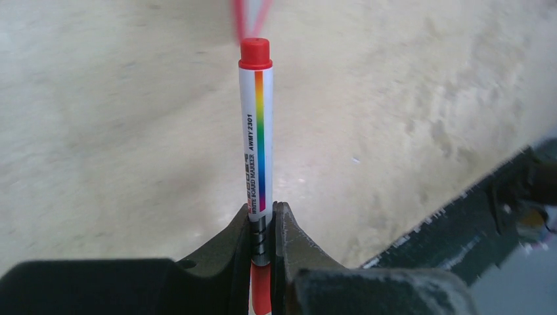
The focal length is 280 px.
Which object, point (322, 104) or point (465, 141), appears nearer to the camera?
point (322, 104)

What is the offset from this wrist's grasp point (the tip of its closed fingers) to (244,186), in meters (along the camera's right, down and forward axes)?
(-0.020, -0.005, 0.057)

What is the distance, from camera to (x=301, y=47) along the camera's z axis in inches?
8.75

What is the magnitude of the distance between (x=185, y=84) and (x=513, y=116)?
43.4 centimetres

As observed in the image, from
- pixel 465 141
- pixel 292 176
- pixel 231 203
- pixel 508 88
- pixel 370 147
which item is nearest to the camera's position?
pixel 231 203

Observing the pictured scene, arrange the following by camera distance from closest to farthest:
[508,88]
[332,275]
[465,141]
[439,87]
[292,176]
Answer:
1. [332,275]
2. [292,176]
3. [439,87]
4. [465,141]
5. [508,88]

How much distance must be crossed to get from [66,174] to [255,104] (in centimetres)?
13.4

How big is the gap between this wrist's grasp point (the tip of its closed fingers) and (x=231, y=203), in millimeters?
61

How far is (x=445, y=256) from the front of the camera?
1.041 feet

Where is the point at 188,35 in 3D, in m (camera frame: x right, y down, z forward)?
(-0.061, -0.081, 0.182)

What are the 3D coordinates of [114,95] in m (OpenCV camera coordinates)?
(-0.099, -0.038, 0.164)

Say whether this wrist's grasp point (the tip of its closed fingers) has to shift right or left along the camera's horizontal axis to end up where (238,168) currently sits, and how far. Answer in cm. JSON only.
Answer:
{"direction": "left", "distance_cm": 2.4}

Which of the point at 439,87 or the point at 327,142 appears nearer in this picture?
the point at 327,142

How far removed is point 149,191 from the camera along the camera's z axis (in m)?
0.176

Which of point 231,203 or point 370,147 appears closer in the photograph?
point 231,203

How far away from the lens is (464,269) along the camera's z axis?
33.3 cm

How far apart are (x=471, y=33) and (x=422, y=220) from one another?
22.9cm

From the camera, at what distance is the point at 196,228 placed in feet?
0.626

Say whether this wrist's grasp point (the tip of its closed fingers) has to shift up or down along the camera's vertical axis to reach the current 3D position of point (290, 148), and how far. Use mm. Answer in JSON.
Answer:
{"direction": "up", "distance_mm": 33}

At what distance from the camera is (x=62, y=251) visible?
156 millimetres

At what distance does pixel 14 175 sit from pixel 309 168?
18.2 centimetres

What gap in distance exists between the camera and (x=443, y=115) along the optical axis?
1.022ft

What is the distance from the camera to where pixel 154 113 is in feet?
0.574

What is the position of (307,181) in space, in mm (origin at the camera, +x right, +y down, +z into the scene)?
(20, 18, 231)

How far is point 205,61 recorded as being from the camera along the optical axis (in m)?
0.188

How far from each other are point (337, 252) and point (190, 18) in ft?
0.708

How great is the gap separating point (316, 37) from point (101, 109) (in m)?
0.164
